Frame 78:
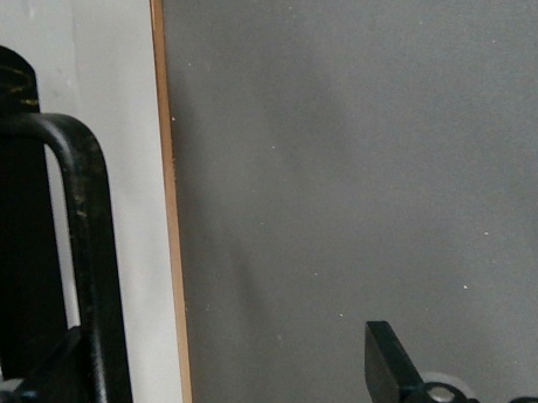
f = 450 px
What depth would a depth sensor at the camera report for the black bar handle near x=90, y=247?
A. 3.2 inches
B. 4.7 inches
B
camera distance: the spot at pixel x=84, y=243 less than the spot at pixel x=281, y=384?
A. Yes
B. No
A
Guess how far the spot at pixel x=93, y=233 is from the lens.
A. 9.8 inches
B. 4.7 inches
B
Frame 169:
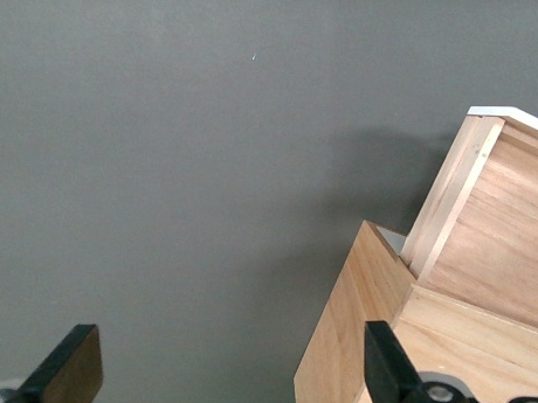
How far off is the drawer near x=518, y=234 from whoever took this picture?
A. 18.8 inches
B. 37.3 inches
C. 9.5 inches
A
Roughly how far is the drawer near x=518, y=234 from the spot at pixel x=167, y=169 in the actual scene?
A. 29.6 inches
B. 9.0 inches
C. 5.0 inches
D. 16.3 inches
D
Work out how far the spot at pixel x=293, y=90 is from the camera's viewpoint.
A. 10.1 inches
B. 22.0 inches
B
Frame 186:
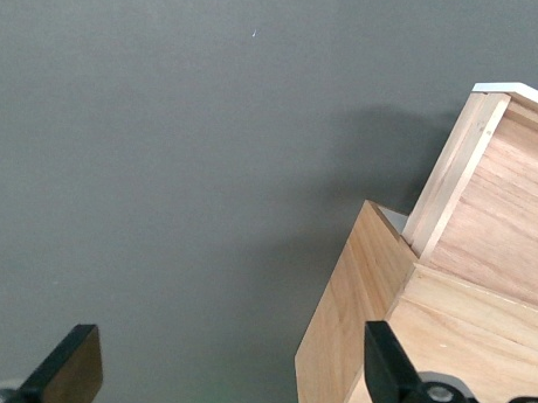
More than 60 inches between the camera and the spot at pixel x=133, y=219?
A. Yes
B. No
B
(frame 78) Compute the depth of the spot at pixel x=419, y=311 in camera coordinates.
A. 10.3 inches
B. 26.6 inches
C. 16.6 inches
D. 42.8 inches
A
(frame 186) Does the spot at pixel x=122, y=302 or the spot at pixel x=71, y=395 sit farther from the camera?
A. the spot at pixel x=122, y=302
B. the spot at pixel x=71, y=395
A
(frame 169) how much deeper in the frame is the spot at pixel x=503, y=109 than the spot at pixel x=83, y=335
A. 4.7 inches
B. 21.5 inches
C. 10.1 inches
C
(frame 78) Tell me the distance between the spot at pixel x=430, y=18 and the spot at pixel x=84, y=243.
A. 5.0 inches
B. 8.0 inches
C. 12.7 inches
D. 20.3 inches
B
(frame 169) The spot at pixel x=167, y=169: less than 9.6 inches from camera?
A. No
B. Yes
A
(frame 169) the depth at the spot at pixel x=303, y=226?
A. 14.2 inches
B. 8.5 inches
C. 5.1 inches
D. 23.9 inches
D
